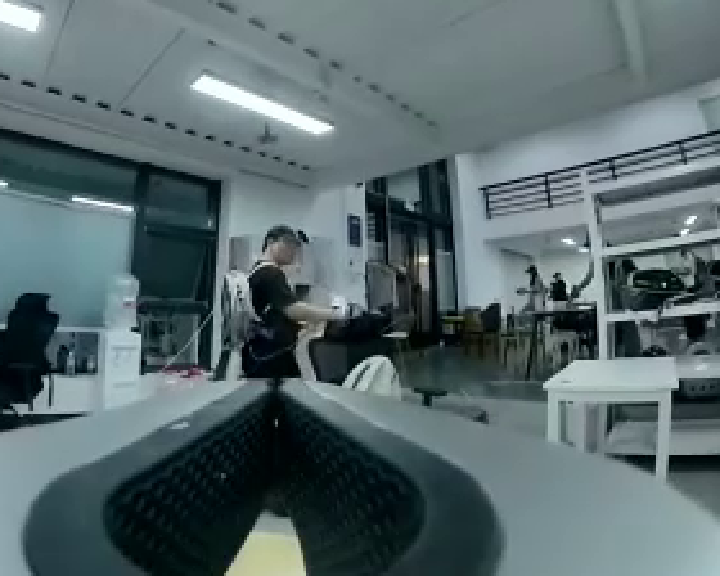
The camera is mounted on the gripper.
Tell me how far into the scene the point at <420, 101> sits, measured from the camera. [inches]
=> about 127.4 inches
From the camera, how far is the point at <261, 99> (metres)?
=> about 2.369 metres
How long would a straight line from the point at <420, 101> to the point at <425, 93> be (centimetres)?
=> about 13.4 centimetres
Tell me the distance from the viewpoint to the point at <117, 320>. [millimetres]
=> about 2965 millimetres
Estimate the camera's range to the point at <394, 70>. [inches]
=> about 106.7 inches
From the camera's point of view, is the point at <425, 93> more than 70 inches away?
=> yes
